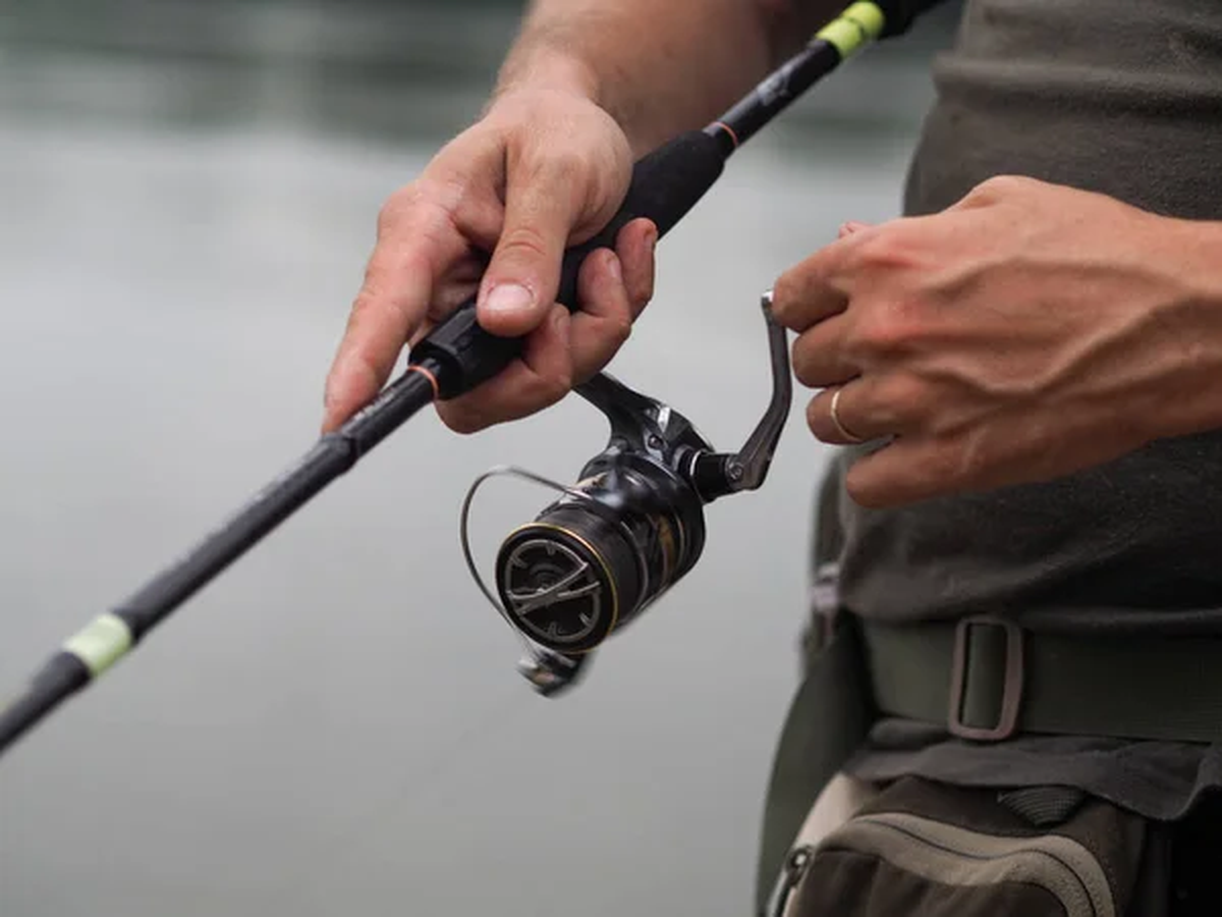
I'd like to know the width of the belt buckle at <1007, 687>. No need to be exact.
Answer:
Just about 3 cm.
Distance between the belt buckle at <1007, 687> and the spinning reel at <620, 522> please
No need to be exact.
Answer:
That's roughly 22 cm.
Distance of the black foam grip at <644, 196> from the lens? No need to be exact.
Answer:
116 cm, roughly.
